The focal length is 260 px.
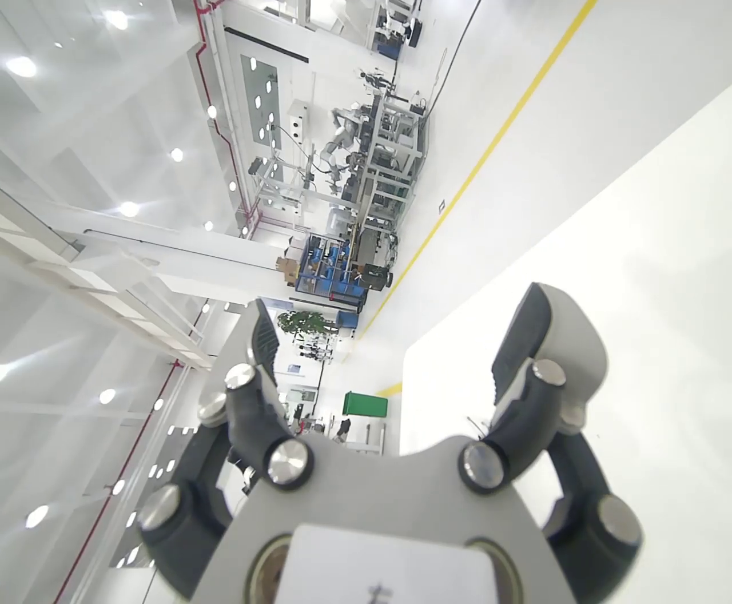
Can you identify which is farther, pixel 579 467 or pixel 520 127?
pixel 520 127

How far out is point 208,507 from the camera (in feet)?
0.211

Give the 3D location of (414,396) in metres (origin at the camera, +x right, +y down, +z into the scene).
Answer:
(0.075, 0.315, 0.704)

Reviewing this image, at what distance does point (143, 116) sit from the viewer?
405.7 cm

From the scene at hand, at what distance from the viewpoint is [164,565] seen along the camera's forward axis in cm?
5.3

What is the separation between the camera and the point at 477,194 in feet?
6.839

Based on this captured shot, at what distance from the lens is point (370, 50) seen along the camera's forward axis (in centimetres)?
519.2

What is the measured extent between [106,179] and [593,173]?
5.878 m

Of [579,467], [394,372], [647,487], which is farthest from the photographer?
[394,372]

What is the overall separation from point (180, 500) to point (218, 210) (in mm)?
7321

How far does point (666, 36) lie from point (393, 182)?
334.3 centimetres

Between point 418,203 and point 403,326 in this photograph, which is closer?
point 403,326

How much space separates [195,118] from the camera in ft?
16.166

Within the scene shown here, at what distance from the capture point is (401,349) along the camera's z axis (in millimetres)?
2914

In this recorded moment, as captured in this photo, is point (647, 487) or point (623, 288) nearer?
point (647, 487)

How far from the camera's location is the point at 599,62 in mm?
1214

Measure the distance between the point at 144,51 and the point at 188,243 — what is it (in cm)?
291.0

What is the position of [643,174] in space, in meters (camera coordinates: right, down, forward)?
(0.269, -0.114, 0.267)

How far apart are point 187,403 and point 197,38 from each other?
7.765m

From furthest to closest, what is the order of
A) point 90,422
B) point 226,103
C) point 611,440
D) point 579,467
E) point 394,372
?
point 226,103 > point 90,422 > point 394,372 > point 611,440 > point 579,467

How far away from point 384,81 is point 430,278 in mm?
4956

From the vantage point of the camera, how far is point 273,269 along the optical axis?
17.677 feet

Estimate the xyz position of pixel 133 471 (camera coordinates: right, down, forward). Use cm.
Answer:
(-535.2, 398.0, 534.1)
